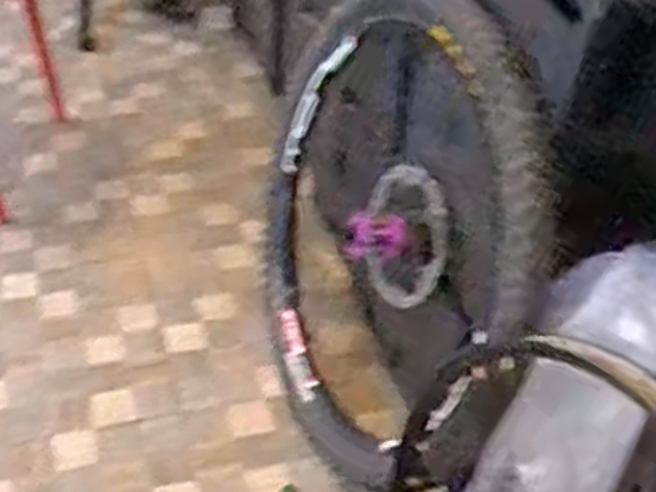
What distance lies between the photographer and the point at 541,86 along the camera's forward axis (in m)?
1.032

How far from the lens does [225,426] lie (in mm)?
1492

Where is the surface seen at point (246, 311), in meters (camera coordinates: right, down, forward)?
(-0.148, 0.119, 1.709)

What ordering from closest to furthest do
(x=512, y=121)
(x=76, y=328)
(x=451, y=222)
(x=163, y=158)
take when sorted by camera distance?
(x=512, y=121), (x=451, y=222), (x=76, y=328), (x=163, y=158)

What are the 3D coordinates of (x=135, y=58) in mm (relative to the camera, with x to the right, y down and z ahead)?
(-498, -484, 2423)

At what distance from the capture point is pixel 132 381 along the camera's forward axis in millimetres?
1539

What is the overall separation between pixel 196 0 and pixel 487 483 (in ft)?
6.030

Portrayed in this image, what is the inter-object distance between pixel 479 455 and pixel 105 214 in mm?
1023

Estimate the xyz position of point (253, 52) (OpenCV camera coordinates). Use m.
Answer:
(-0.192, -0.495, 2.406)

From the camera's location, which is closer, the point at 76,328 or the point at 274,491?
the point at 274,491

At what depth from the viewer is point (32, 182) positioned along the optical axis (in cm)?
192.2

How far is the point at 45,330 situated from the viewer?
1.610 metres

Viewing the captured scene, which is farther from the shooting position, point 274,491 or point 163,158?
point 163,158

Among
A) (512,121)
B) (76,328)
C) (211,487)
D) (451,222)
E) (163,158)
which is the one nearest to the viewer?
(512,121)

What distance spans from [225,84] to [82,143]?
409 millimetres

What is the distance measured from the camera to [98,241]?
5.941 feet

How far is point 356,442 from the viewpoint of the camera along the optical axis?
1474mm

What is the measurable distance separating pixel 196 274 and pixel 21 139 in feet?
1.846

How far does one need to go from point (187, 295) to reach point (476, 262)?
74.8 cm

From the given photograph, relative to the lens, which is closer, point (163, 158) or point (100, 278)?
point (100, 278)

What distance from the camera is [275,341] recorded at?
61.85 inches

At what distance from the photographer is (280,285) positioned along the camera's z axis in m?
1.615

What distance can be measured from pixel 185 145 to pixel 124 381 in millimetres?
745
